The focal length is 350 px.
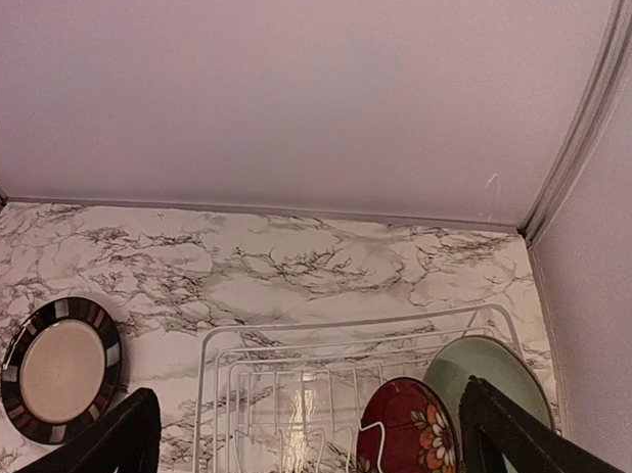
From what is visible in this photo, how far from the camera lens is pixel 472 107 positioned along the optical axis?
41.0 cm

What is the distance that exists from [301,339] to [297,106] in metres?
0.30

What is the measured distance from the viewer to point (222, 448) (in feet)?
1.11

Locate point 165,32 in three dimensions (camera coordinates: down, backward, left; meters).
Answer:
(-0.261, -0.369, 0.191)

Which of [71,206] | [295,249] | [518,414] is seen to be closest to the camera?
[518,414]

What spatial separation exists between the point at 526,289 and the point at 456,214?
169 mm

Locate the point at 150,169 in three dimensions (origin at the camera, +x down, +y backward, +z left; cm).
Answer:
(-11.5, -55.1, 28.2)

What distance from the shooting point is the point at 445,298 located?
1.510 feet

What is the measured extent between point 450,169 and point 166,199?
0.49 meters

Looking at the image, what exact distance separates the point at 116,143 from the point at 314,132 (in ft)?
1.10

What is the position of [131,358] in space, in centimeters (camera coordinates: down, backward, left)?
(16.3, -40.6, 24.4)

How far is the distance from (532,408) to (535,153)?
1.277ft

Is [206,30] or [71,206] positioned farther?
[71,206]

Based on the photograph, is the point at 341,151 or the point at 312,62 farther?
the point at 341,151

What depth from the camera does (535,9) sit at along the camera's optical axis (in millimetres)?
294

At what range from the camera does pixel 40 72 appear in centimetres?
40.4

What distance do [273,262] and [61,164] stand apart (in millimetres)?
475

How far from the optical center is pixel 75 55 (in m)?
0.39

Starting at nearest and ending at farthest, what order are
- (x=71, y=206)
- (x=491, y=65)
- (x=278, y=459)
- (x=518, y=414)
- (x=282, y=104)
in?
1. (x=518, y=414)
2. (x=278, y=459)
3. (x=491, y=65)
4. (x=282, y=104)
5. (x=71, y=206)

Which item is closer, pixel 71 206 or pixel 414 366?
pixel 414 366

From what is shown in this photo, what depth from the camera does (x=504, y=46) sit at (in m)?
0.34

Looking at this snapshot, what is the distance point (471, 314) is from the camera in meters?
0.44

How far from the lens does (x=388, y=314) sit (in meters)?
0.45
